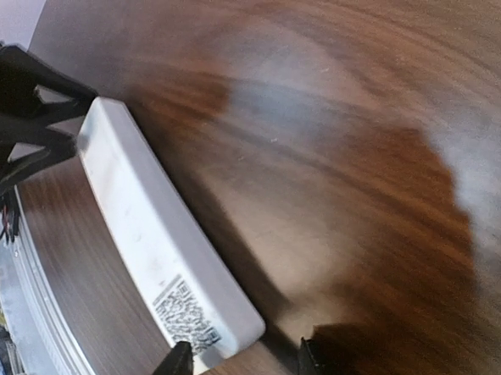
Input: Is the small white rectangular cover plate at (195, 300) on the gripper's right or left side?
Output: Left.
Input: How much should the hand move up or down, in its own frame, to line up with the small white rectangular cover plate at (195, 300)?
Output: 0.7 inches up.
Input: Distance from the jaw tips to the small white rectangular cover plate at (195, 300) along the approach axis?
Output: ~0.4 inches.
